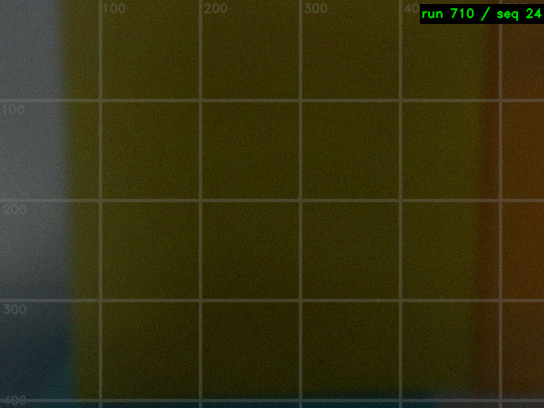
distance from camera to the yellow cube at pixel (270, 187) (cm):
9.5
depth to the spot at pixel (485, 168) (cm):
10.2
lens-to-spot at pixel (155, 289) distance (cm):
9.4
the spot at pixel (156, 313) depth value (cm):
9.4
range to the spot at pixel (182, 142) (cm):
9.3
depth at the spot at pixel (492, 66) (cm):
10.1
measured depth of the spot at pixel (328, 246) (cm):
9.7
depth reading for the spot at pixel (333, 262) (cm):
9.7
